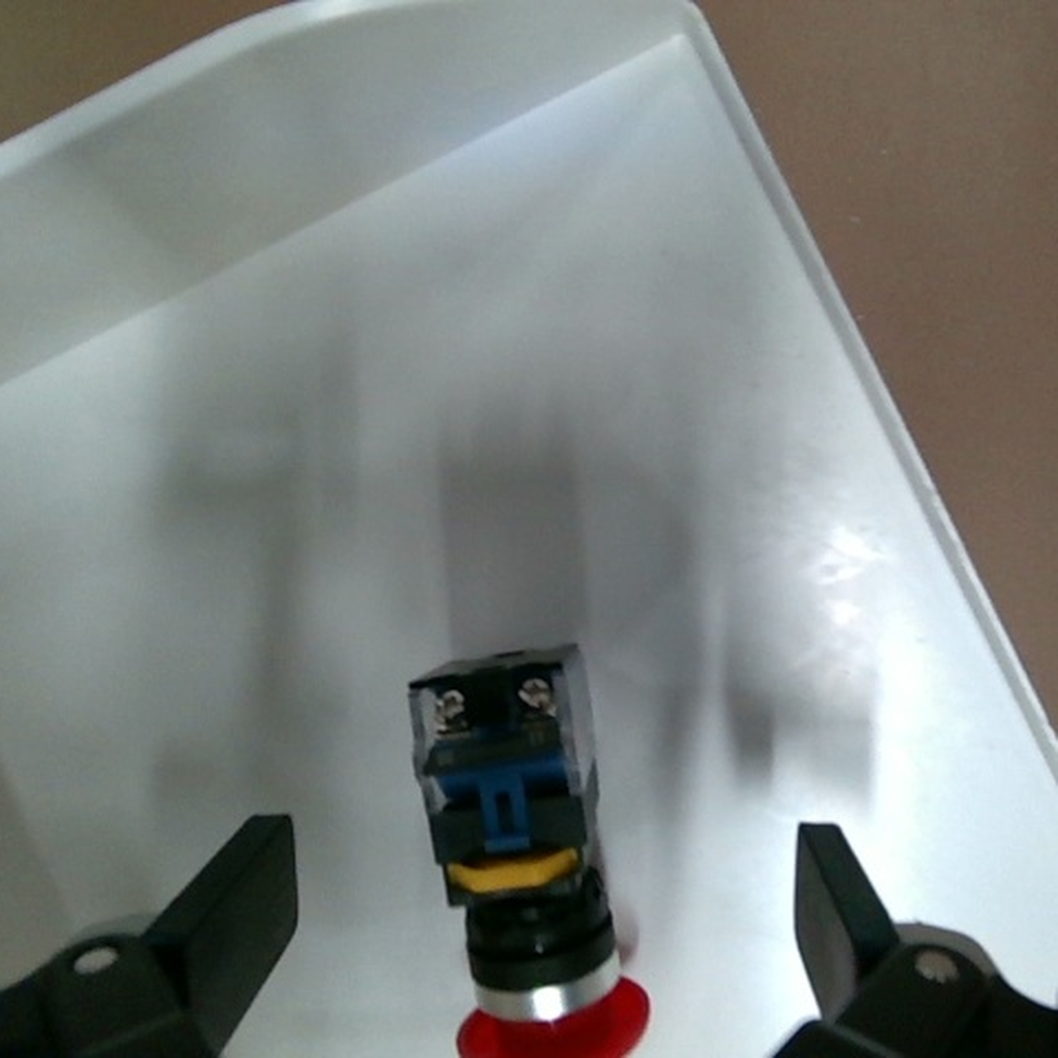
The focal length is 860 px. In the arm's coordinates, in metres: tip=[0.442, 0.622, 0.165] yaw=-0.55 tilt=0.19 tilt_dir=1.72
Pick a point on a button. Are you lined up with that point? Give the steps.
Button: pixel (538, 871)
Where the gripper would land: (553, 842)
Error right in the image ≈ 0.000 m
Error up in the image ≈ -0.001 m
Image right, in the arm's axes = (cos(yaw), sin(yaw)) = (cos(-0.55), sin(-0.55)) = (0.853, -0.523)
Image up, in the arm's axes = (-sin(yaw), cos(yaw)) = (0.523, 0.853)
Move = error right * image right + error up * image up = 0.000 * (0.853, -0.523) + (-0.001) * (0.523, 0.853) = (-0.001, -0.001) m
Target = tip + move = (0.442, 0.622) + (-0.001, -0.001) = (0.441, 0.621) m
Length of the move = sqrt((-0.001)^2 + (-0.001)^2) = 0.001 m
Lined up (within 0.02 m)? 0.001 < 0.02, so yes
